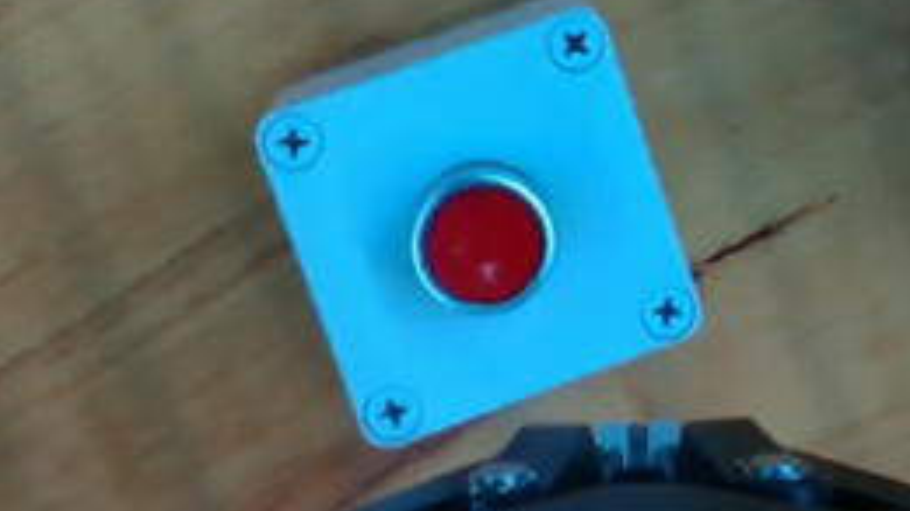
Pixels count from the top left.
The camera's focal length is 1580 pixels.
How far should the jaws open to grab the small red button?
(A) 43 millimetres
(B) 23 millimetres
Answer: B
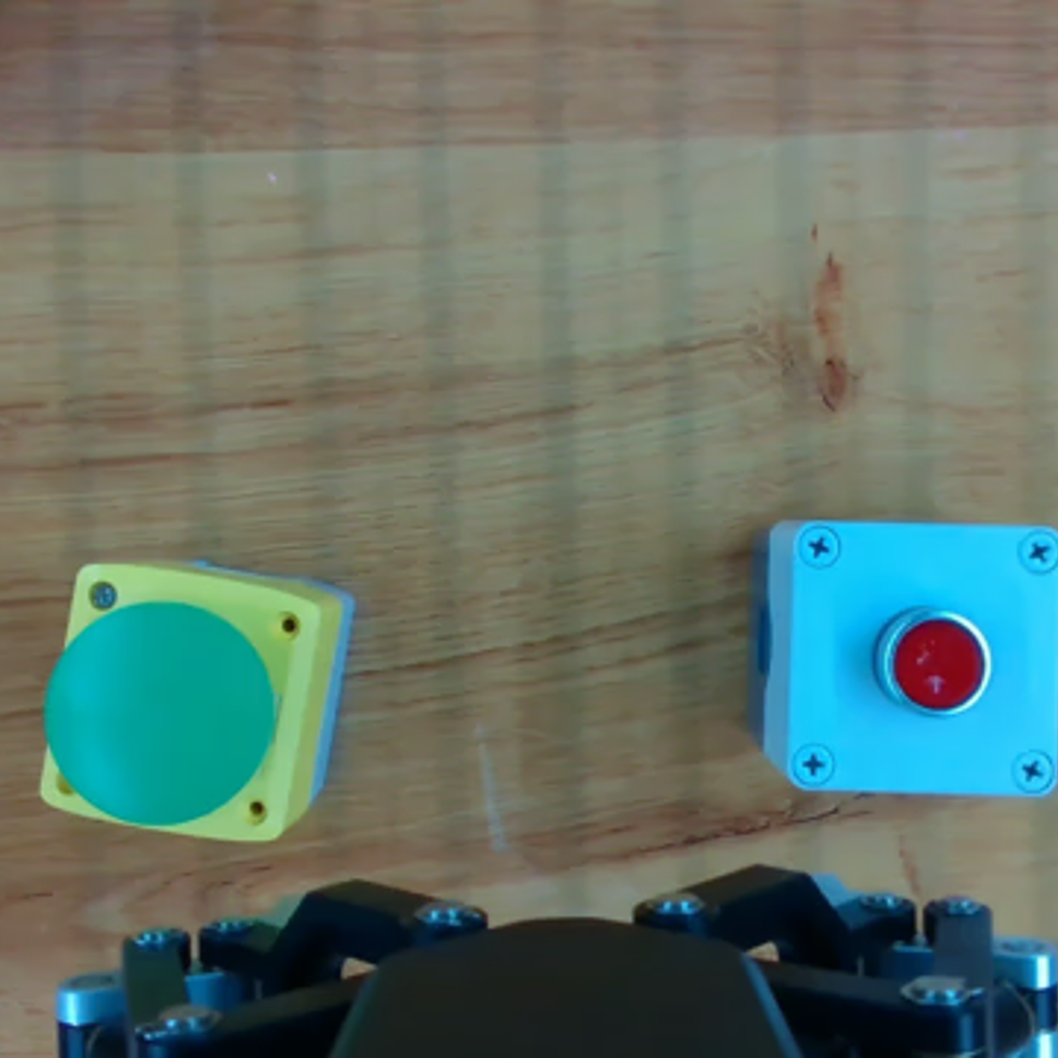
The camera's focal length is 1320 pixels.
How far should the jaws open to grab the small green button located at 163,703?
(A) 215 millimetres
(B) 61 millimetres
(C) 115 millimetres
(D) 33 millimetres
Answer: B
